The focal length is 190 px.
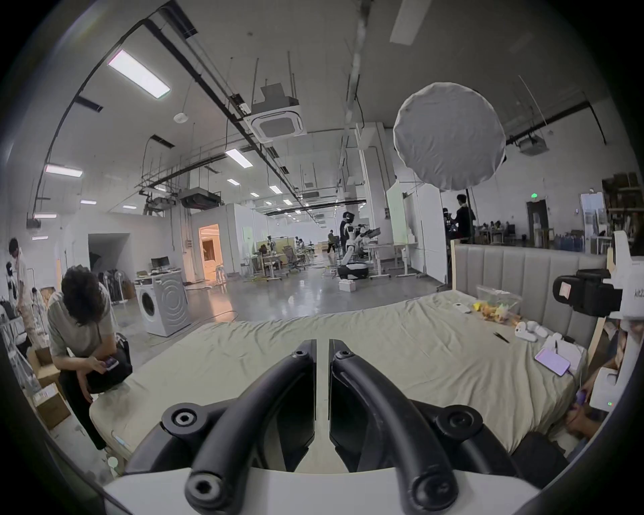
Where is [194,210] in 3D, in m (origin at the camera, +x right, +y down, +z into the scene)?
(-5.508, -2.074, 6.908)

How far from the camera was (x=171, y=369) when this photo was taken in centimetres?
62.1

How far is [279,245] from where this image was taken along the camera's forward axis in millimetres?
7245

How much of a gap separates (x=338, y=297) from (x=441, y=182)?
7.932 ft

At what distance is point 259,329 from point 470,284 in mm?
1428

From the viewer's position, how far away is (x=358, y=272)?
4.255 m

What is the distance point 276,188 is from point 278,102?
5.257 m

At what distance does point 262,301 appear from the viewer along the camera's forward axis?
353.8 cm

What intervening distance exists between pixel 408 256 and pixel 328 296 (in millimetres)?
2499

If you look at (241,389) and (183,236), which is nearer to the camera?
(241,389)

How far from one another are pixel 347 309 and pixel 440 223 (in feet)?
6.504

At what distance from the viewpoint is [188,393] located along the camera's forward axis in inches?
19.03

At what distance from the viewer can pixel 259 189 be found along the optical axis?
7.747 metres

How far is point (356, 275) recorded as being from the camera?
167.78 inches

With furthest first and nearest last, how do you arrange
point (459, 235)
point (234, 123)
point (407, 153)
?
1. point (459, 235)
2. point (234, 123)
3. point (407, 153)

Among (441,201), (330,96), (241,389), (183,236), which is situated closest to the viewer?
(241,389)

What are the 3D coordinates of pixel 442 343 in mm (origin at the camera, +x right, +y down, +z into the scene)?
(516, 367, 661)

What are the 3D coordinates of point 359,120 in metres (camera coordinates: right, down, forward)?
(1.248, -4.667, 5.286)

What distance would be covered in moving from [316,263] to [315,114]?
5.375 m

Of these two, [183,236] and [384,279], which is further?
[183,236]

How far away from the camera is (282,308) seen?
3.013m

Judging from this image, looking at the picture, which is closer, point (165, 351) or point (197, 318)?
point (165, 351)

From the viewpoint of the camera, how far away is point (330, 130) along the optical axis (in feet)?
19.719
